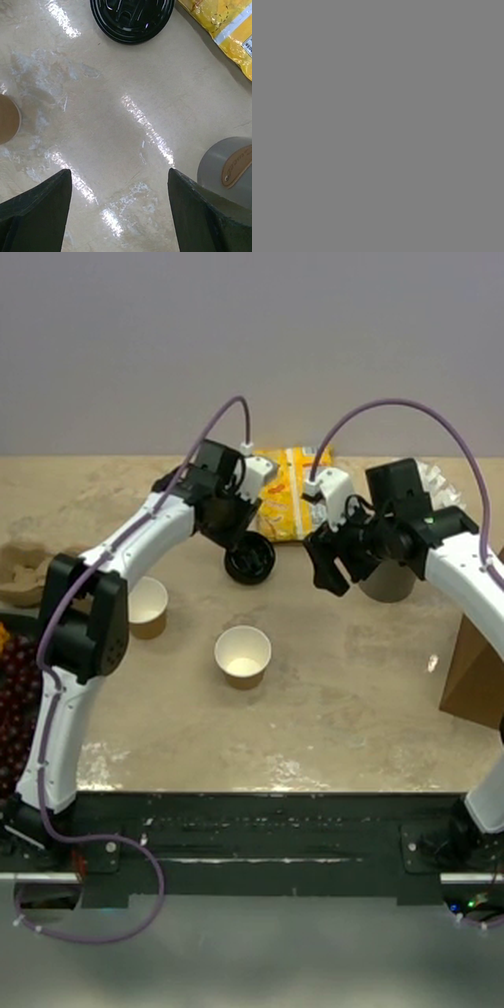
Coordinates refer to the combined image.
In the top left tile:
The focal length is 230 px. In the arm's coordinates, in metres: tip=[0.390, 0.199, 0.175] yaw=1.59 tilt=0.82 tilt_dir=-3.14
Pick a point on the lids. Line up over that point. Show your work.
Lids: pixel (131, 18)
Spot straight below the gripper: (119, 152)
Error right in the picture ≈ 0.015 m
Error up in the picture ≈ 0.158 m
Picture right, in the arm's axes = (cos(yaw), sin(yaw)) = (cos(1.59), sin(1.59)) = (-0.019, 1.000)
Picture up, in the arm's axes = (-sin(yaw), cos(yaw)) = (-1.000, -0.019)
Move = error right * picture right + error up * picture up = 0.015 * (-0.019, 1.000) + 0.158 * (-1.000, -0.019) = (-0.158, 0.012) m
New position = tip + move = (0.390, 0.199) + (-0.158, 0.012) = (0.232, 0.211) m
Distance to move = sqrt((-0.158)^2 + 0.012^2) = 0.158 m
Lined up already (within 0.02 m)? 0.158 >= 0.02, so no
